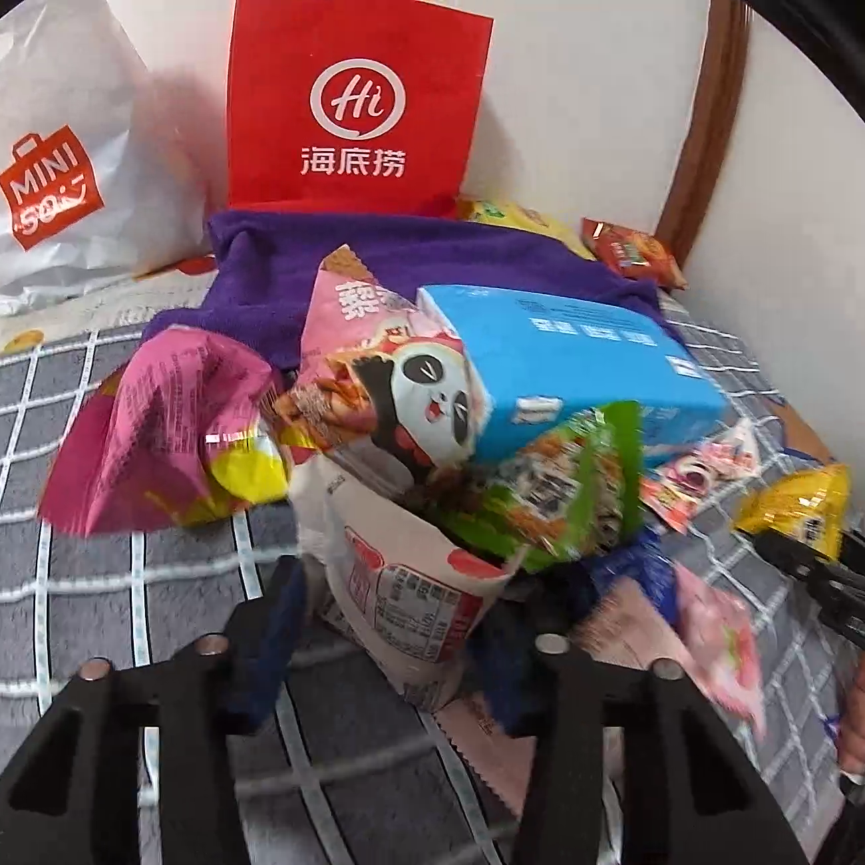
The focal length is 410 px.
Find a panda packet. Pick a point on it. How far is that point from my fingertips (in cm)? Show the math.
Where the fingertips would meet: pixel (378, 568), depth ≈ 13.1 cm
Panda packet: pixel (381, 394), depth ≈ 10.4 cm
Forward = object depth - fingertip depth = 10.4 - 13.1 = -2.7 cm
Right of the fingertips ≈ 0.1 cm
Down from the fingertips ≈ -5.2 cm
Distance = √(forward² + right² + down²) = √((-2.7)² + 0.1² + (-5.2)²) = 5.9 cm
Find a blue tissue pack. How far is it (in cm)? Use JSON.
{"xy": [547, 358], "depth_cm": 14.4}
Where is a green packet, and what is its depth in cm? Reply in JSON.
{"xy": [566, 497], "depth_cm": 11.4}
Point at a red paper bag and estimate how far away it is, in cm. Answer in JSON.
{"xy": [378, 118], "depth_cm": 27.1}
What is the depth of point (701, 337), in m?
0.356
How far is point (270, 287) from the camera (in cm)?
26.4
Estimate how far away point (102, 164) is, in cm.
19.6
